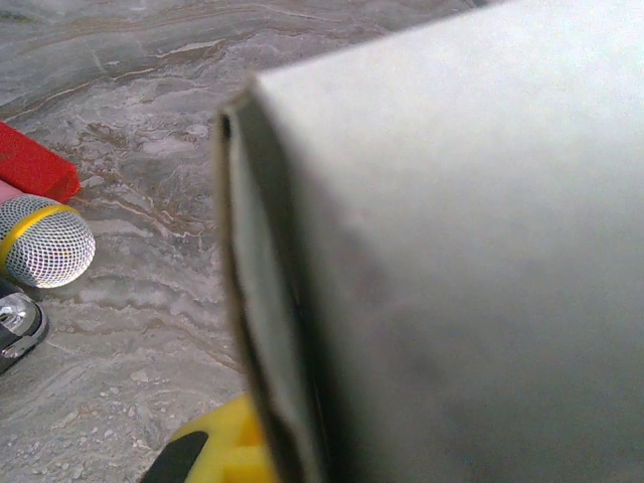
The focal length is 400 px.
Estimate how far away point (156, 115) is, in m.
0.324
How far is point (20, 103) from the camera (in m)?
0.286
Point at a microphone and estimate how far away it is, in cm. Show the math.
Position in the image: (47, 246)
Edges: (47, 198), (47, 287)
Span in the image = 287 - 198 = 89 px
Real span ≈ 5.2 cm
Depth = focal length · real span / span in the image = 400 · 5.2 / 89 = 23.4 cm
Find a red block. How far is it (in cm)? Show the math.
Position in the image: (30, 166)
Edges: (20, 188), (44, 148)
Span in the image = √((44 - 20)² + (188 - 148)²) = 47 px
Real span ≈ 3.0 cm
Depth = focal length · real span / span in the image = 400 · 3.0 / 47 = 25.5 cm
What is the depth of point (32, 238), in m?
0.213
